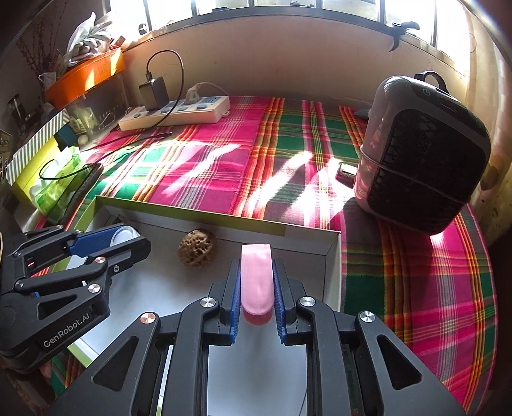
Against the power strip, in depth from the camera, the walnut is closer.
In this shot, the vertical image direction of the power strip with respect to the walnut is up.
